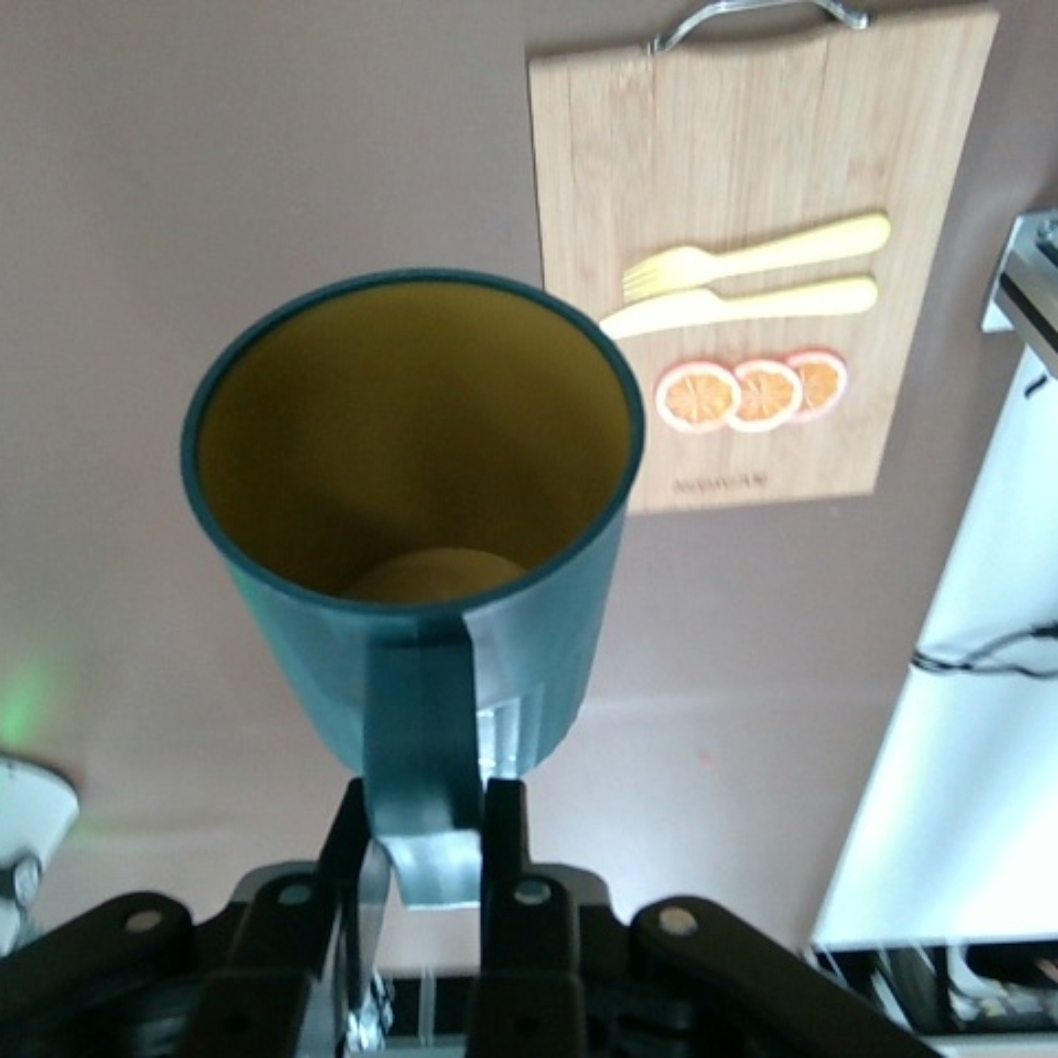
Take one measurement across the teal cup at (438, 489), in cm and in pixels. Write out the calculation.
True span ≈ 10.1 cm
Endpoints: (328, 287), (568, 729)
Apparent span = √((568 - 328)² + (729 - 287)²) = 503 px
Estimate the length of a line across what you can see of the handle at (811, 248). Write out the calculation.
True span ≈ 11.2 cm
Endpoints: (699, 279), (888, 227)
Apparent span = √((888 - 699)² + (279 - 227)²) = 196 px
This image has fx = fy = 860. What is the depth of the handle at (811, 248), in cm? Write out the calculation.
Distance = focal length · true span / apparent span = 860 · 11.2 / 196 = 49.1 cm
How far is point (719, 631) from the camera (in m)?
0.80
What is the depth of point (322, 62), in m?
0.46
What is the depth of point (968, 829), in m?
1.11
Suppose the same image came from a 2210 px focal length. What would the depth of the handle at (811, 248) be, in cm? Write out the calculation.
Distance = focal length · true span / apparent span = 2210 · 11.2 / 196 = 126.3 cm
